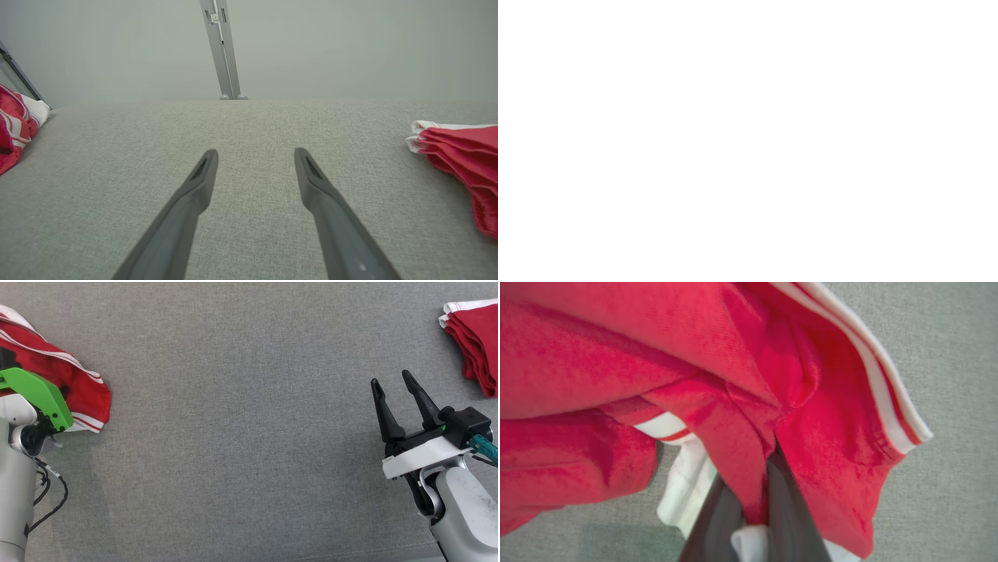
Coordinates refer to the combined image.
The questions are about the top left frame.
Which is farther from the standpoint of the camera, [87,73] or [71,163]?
[87,73]

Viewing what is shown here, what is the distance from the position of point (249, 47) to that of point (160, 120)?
0.400m

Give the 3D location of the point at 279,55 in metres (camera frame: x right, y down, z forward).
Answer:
(0.097, -0.257, 0.589)

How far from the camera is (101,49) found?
710 mm

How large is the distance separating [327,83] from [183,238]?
0.641 m

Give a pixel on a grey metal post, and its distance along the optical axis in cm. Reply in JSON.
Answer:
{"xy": [218, 47], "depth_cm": 61.7}

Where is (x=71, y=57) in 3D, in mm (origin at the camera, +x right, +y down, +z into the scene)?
(-738, -341, 765)

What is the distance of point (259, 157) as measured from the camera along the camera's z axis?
21.9cm

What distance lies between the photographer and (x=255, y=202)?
0.172 meters

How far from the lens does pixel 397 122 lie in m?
0.246

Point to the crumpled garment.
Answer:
[15,125]

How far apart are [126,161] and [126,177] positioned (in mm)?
33

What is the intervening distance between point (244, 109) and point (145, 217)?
0.721ft

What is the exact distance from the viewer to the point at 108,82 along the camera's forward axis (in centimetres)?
80.0

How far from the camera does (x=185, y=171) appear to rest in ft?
0.700

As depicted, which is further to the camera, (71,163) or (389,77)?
(389,77)

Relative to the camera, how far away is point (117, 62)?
73.0 cm

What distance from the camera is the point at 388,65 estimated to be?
1.749 feet

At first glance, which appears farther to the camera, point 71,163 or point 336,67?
point 336,67
